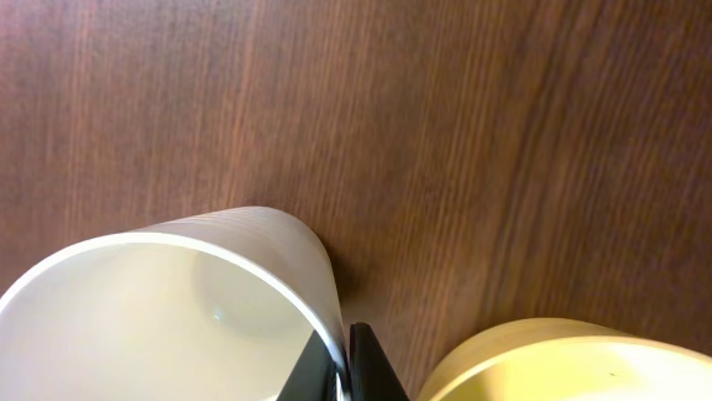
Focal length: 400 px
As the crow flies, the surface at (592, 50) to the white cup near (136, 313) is 18 centimetres.
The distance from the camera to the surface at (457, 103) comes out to 15 centimetres.
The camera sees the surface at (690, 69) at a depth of 14 centimetres.
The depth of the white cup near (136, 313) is 12 centimetres.
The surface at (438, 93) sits 15 centimetres from the camera.
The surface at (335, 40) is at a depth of 16 centimetres.
